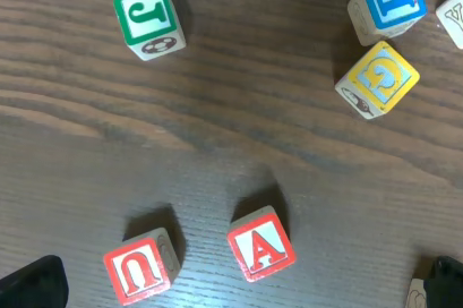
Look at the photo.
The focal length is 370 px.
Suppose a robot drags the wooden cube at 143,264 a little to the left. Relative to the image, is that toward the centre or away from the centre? away from the centre
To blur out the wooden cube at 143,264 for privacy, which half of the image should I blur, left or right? left
